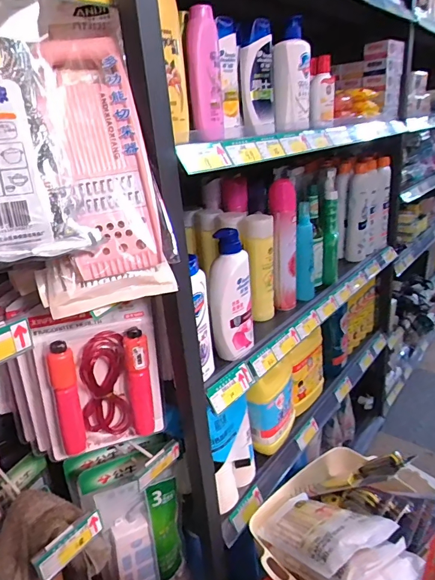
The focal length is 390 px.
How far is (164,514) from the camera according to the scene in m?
0.705

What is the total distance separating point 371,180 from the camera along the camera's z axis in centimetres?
100.0

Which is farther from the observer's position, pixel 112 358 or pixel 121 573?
pixel 121 573

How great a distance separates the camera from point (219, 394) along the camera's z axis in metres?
0.613

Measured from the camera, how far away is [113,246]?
1.430 ft

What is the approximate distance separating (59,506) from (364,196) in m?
0.915

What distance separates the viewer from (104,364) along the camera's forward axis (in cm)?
56.5

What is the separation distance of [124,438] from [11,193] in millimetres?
420

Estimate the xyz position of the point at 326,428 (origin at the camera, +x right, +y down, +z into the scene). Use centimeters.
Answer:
(33.5, 42.7, 120.5)

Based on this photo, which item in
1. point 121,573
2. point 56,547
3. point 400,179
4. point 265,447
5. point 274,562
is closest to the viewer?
point 56,547

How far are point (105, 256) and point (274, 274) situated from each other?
43.7 centimetres

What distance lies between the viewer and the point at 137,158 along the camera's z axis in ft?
1.426

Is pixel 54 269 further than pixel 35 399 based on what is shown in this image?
No

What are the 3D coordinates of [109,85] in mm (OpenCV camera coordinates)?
(-117, -220, 423)

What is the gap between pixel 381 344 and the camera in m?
1.265

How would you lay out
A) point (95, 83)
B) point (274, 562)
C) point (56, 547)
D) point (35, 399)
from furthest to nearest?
1. point (274, 562)
2. point (35, 399)
3. point (56, 547)
4. point (95, 83)

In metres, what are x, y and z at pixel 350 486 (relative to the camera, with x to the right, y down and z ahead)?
(0.227, 0.336, 0.671)

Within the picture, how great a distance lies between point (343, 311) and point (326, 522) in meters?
0.582

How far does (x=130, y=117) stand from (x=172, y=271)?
0.177m

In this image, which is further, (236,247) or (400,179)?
(400,179)

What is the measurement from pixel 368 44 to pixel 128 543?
1.182m

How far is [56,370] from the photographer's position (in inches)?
20.38

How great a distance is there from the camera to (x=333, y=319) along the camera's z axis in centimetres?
102.1
